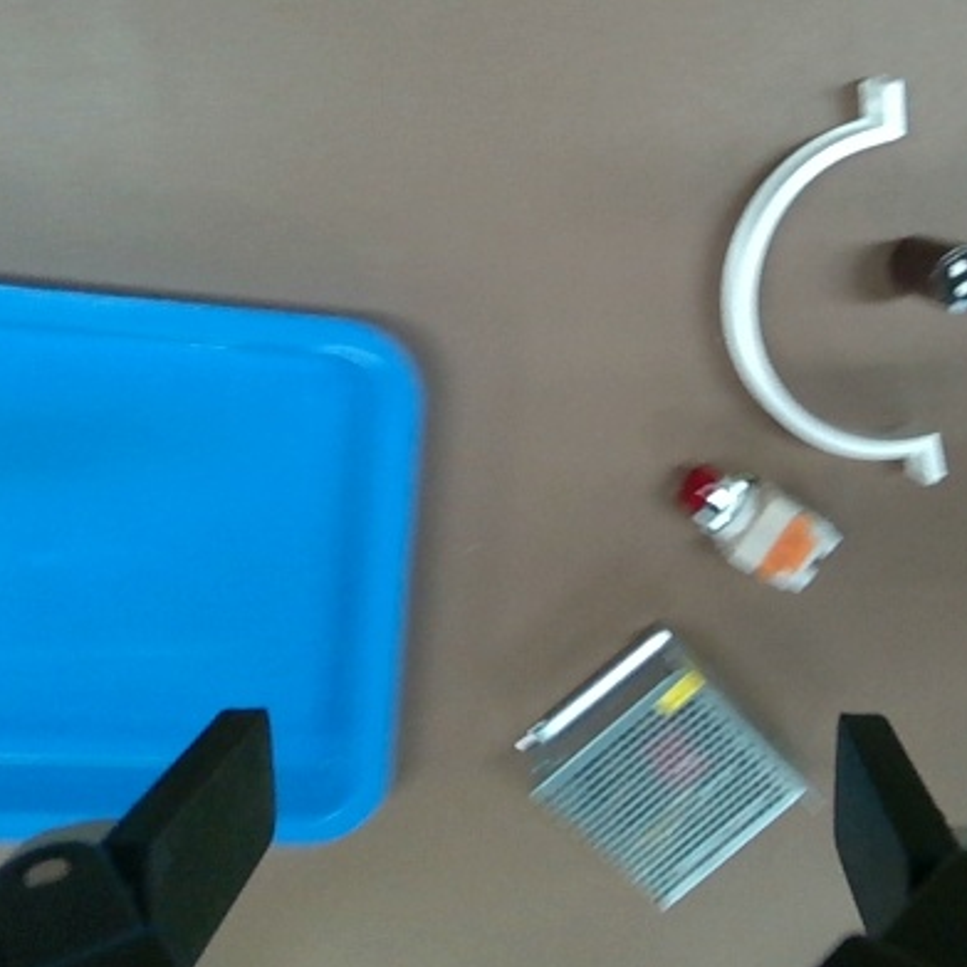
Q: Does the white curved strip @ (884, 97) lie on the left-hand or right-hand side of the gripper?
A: I'm going with right.
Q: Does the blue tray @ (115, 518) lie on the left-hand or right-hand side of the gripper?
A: I'm going with left.
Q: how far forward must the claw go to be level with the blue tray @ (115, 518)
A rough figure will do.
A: Estimated 28 centimetres.
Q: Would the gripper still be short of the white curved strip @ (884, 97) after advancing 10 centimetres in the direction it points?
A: yes
